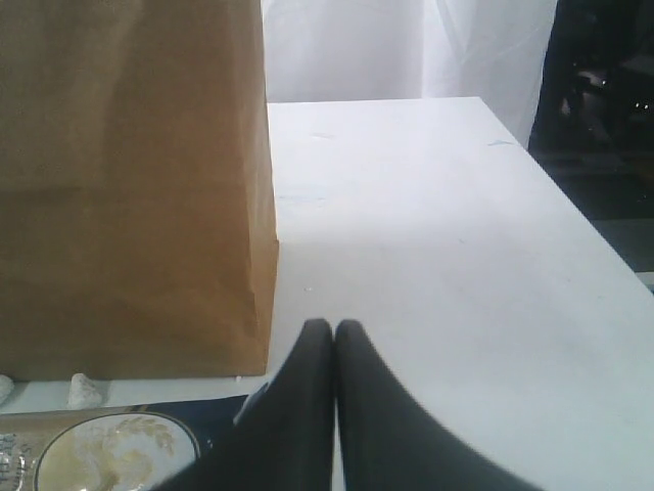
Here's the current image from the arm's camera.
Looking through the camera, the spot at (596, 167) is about 75 centimeters away.
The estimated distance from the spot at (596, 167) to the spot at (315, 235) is 51 centimeters.
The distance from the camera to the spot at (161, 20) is 21 centimeters.
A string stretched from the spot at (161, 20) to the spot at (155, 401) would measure 22 centimeters.
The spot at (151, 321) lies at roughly 30 centimeters from the camera.
